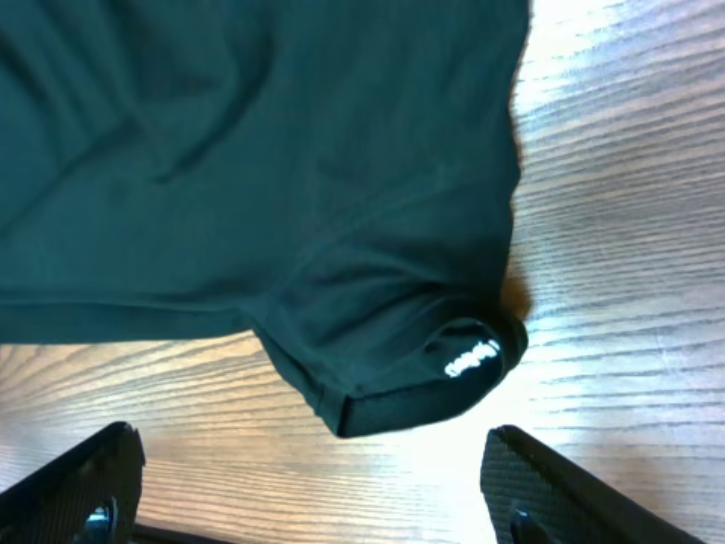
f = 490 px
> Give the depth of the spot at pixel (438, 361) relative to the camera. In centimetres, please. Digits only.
25.6
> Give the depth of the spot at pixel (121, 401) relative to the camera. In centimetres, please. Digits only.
39.6
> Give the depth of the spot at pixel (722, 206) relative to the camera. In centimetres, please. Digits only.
20.7
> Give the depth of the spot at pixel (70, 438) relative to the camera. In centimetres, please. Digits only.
45.1
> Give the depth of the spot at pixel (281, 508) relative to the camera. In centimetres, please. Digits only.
37.5
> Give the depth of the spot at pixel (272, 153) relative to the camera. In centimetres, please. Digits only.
25.4
